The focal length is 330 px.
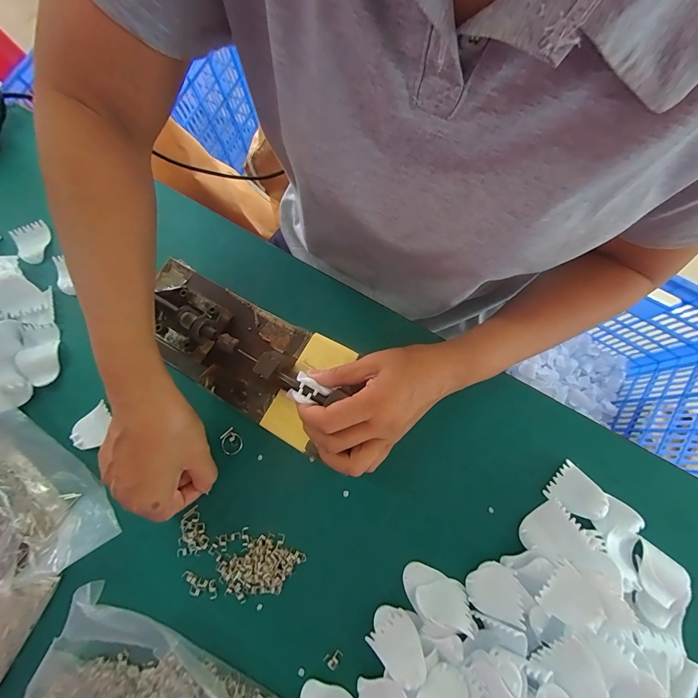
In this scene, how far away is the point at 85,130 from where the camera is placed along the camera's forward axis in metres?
0.233

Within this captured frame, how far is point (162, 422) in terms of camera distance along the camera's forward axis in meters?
0.250

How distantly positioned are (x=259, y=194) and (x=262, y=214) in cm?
5.2

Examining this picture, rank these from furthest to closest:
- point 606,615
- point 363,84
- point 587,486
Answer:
1. point 587,486
2. point 606,615
3. point 363,84

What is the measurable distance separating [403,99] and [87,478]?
41.0 centimetres

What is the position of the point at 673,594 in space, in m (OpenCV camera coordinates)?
(0.267, 0.202, 0.275)

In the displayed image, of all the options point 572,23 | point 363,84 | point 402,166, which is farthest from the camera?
point 402,166

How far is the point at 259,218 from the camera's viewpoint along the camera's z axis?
36.14 inches

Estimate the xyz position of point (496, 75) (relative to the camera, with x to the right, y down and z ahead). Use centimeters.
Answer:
(7.1, -13.1, 16.1)

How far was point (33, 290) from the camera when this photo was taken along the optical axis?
363 mm

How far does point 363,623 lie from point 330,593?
0.036m

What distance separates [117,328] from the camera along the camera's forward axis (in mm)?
239

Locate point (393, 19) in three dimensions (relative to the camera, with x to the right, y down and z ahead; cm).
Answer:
(2.1, -15.9, 16.2)

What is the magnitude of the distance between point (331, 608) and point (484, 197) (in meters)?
0.349

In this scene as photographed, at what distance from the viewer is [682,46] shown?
0.133 m

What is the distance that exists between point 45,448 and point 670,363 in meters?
1.218

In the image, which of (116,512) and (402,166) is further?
(116,512)

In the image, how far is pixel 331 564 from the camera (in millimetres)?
305

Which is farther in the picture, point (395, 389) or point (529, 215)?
point (395, 389)

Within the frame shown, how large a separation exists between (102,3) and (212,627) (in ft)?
1.495

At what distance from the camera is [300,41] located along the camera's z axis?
182 mm

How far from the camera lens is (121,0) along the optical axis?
0.192 meters

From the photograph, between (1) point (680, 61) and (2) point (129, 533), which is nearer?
(1) point (680, 61)
